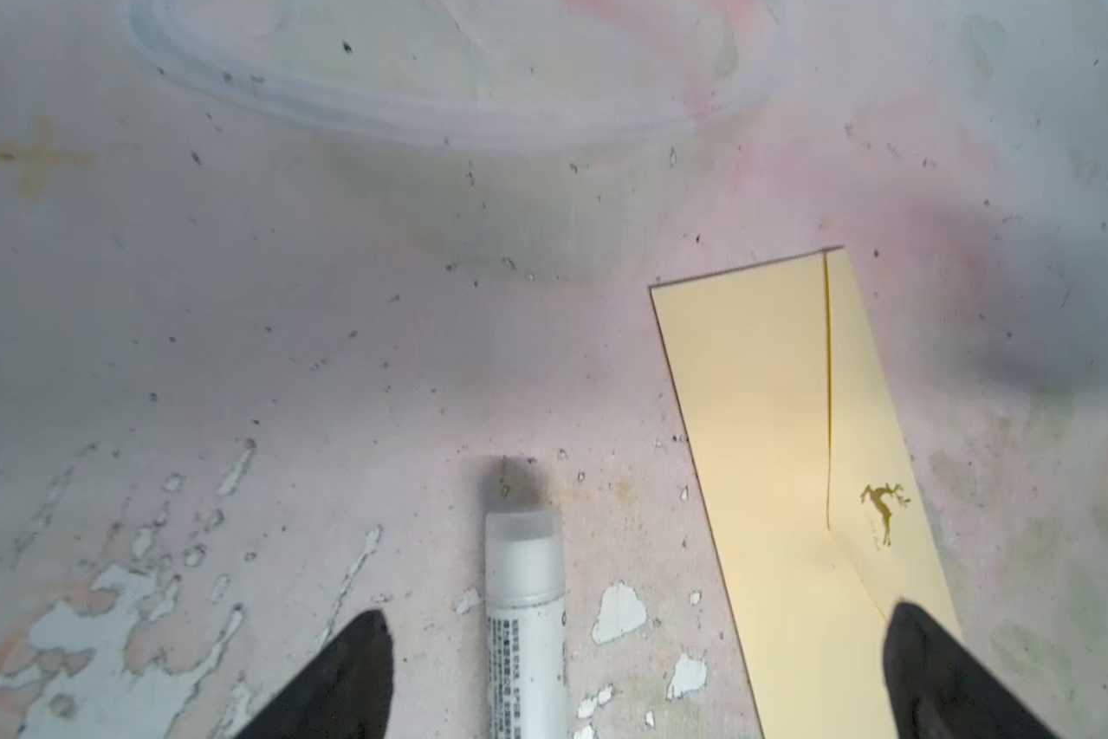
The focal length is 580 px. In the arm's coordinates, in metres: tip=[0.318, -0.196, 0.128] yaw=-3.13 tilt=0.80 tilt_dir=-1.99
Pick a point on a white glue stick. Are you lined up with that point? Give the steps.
White glue stick: at (520, 534)
Spot straight below the gripper: (498, 544)
Error right in the picture ≈ 0.006 m
Error up in the picture ≈ 0.003 m
Picture right, in the arm's axes = (cos(yaw), sin(yaw)) = (cos(-3.13), sin(-3.13)) = (-1.000, -0.012)
Picture up, in the arm's axes = (-sin(yaw), cos(yaw)) = (0.012, -1.000)
Move = error right × picture right + error up × picture up = 0.006 × (-1.000, -0.012) + 0.003 × (0.012, -1.000) = (-0.006, -0.003) m
New position = tip + move = (0.318, -0.196) + (-0.006, -0.003) = (0.312, -0.199) m
Length of the move = √((-0.006)² + (-0.003)²) = 0.007 m
Lined up (within 0.02 m)? 0.007 < 0.02, so yes
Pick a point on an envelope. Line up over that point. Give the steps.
Envelope: at (826, 547)
Spot straight below the gripper: (498, 544)
Error right in the picture ≈ 0.143 m
Error up in the picture ≈ -0.012 m
Picture right, in the arm's axes = (cos(yaw), sin(yaw)) = (cos(-3.13), sin(-3.13)) = (-1.000, -0.012)
Picture up, in the arm's axes = (-sin(yaw), cos(yaw)) = (0.012, -1.000)
Move = error right × picture right + error up × picture up = 0.143 × (-1.000, -0.012) + (-0.012) × (0.012, -1.000) = (-0.143, 0.010) m
New position = tip + move = (0.318, -0.196) + (-0.143, 0.010) = (0.175, -0.186) m
Length of the move = √((-0.143)² + 0.010²) = 0.143 m
Lined up before moving (within 0.02 m)? 0.143 ≥ 0.02, so no
